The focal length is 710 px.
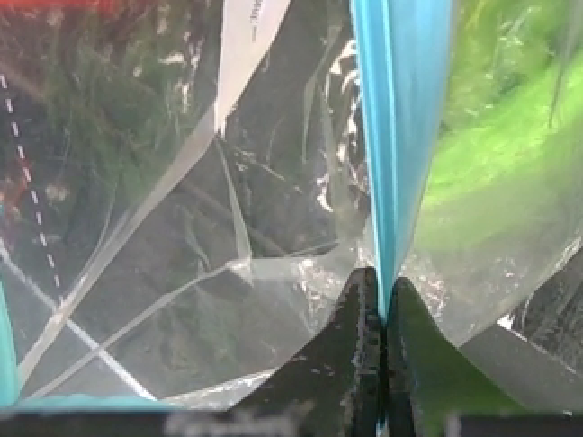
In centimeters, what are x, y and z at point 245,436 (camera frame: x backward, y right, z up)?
(-3.5, -0.2, -1.0)

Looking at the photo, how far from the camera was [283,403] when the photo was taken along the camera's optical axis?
0.083 m

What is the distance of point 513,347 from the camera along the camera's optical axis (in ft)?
1.023

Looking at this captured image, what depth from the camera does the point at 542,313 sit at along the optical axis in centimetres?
30.1

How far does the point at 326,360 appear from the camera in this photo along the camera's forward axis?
0.097 m

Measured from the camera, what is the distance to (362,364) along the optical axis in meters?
0.097

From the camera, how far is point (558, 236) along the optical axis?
0.292 meters

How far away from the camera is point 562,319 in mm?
296

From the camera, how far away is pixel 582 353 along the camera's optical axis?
291mm

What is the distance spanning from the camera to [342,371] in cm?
9.2

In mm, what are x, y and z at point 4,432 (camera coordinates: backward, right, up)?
(-37, -14, -10)
